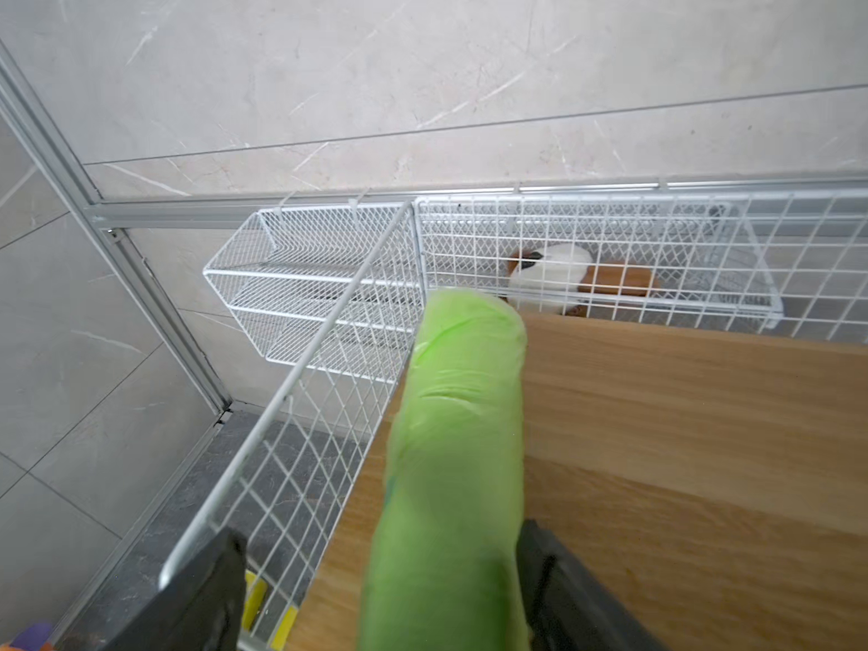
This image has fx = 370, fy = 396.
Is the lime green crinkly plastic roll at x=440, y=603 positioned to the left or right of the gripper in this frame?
Right
